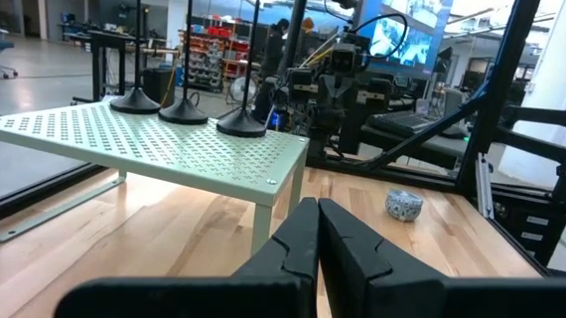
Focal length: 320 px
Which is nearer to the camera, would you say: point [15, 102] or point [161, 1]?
point [15, 102]
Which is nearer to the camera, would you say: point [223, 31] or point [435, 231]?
point [435, 231]
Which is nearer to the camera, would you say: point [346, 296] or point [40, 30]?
point [346, 296]
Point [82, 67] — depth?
~4.16 m
